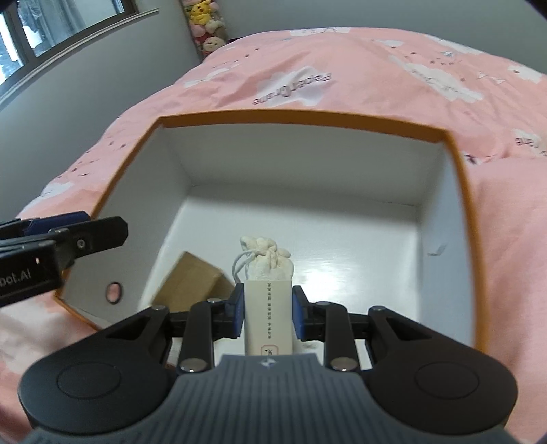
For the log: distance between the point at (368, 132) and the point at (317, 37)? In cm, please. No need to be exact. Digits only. 48
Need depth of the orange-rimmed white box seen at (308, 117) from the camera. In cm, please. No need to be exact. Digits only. 20
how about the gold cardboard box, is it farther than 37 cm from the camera no
